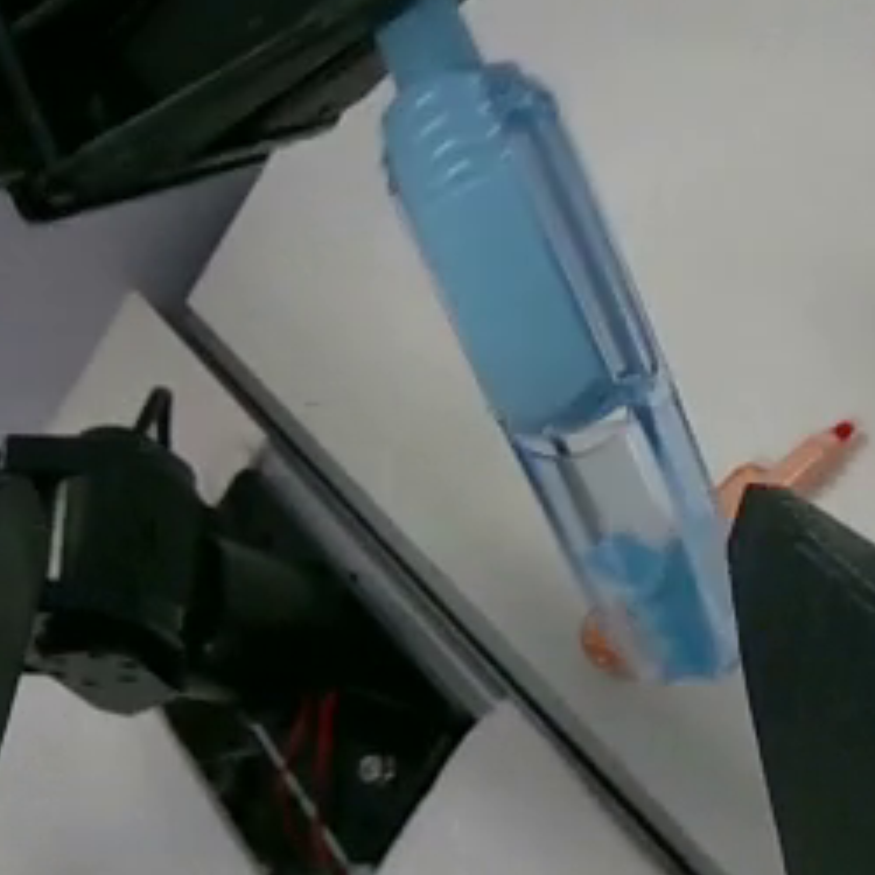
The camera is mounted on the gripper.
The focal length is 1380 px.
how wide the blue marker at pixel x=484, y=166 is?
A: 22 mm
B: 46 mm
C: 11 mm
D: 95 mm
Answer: A
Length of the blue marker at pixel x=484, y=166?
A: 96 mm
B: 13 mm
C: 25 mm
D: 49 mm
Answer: A
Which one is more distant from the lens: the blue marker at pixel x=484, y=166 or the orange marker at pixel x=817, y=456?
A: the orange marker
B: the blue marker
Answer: A
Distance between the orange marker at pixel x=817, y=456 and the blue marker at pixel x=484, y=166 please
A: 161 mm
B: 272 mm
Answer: B
